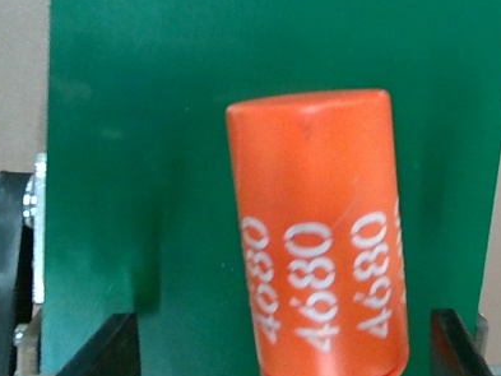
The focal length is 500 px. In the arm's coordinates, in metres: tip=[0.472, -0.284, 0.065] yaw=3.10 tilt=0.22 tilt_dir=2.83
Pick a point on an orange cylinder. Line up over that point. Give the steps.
Orange cylinder: at (318, 246)
Going straight down, the gripper lands at: (287, 322)
Offset right in the image ≈ 0.003 m
Offset up in the image ≈ 0.041 m
Image right, in the arm's axes = (cos(yaw), sin(yaw)) = (cos(3.10), sin(3.10)) = (-0.999, 0.042)
Image up, in the arm's axes = (-sin(yaw), cos(yaw)) = (-0.042, -0.999)
Move = offset right * image right + offset up * image up = 0.003 * (-0.999, 0.042) + 0.041 * (-0.042, -0.999) = (-0.005, -0.041) m
New position = tip + move = (0.472, -0.284) + (-0.005, -0.041) = (0.467, -0.325) m
Length of the move = sqrt((-0.005)^2 + (-0.041)^2) = 0.041 m
Lined up before the move (within 0.02 m)? 0.041 >= 0.02, so no
